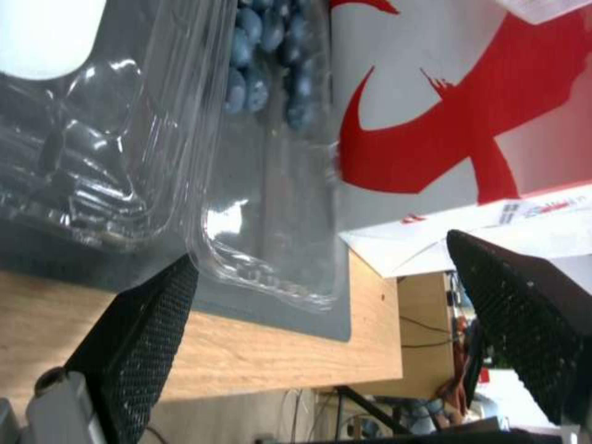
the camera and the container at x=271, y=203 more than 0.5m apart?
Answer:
No
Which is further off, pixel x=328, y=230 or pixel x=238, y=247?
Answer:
pixel x=328, y=230
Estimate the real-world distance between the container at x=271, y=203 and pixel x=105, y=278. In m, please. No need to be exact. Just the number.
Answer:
0.12
